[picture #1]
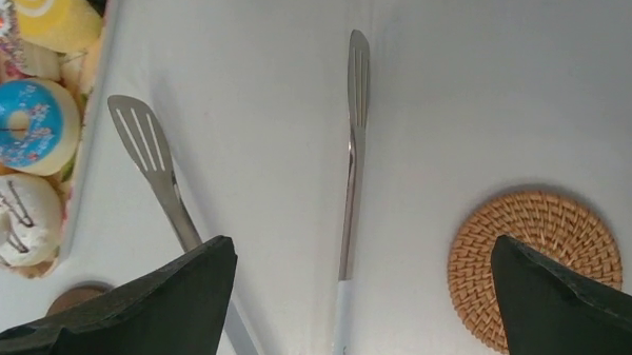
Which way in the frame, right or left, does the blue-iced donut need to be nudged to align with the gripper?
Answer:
Right
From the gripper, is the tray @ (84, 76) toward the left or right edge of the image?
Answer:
Left
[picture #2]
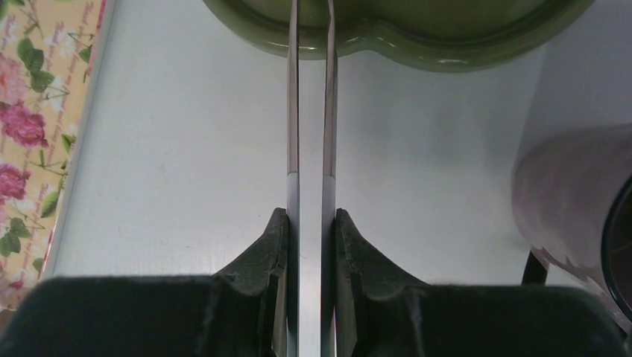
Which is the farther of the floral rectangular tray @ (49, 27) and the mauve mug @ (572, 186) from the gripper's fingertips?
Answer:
The floral rectangular tray
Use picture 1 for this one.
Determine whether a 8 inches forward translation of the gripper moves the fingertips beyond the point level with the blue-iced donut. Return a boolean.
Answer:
True
